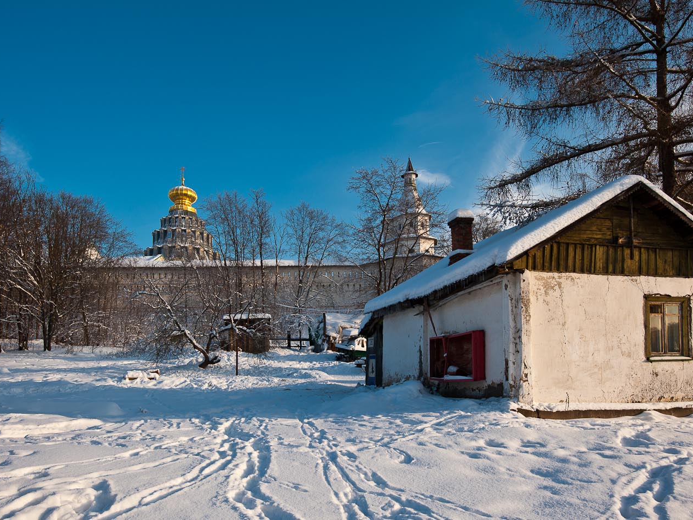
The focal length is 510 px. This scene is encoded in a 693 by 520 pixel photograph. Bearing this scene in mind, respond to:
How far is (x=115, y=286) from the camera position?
44.1 meters

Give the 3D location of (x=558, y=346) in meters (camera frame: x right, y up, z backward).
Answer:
(4.12, -1.69, -9.87)

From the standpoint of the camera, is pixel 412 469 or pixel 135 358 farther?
pixel 135 358

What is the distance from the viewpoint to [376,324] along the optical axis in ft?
57.6

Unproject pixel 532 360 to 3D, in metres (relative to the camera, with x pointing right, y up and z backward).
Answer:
(3.52, -1.90, -9.61)

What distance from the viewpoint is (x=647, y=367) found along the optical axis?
10397mm

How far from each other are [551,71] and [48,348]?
96.8 ft

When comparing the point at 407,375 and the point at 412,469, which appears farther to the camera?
the point at 407,375

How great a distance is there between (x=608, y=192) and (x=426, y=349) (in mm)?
5673

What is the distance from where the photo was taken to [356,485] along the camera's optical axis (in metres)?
5.39

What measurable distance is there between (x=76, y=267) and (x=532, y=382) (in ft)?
104

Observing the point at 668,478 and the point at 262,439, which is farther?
the point at 262,439

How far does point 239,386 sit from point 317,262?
3316 centimetres

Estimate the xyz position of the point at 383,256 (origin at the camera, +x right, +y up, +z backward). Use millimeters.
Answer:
(2480, 198, -34281)

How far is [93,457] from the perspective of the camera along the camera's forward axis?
22.2 feet

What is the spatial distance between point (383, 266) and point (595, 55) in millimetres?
23391

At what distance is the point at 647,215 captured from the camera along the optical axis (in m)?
10.8

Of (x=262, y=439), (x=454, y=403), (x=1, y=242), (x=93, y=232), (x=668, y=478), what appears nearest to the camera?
(x=668, y=478)

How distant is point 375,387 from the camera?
15.9 meters

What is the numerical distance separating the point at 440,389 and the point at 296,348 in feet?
89.2

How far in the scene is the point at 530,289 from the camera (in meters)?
9.77

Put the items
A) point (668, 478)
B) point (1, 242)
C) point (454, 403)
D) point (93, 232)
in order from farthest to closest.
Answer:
point (93, 232), point (1, 242), point (454, 403), point (668, 478)

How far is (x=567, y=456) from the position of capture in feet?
20.3
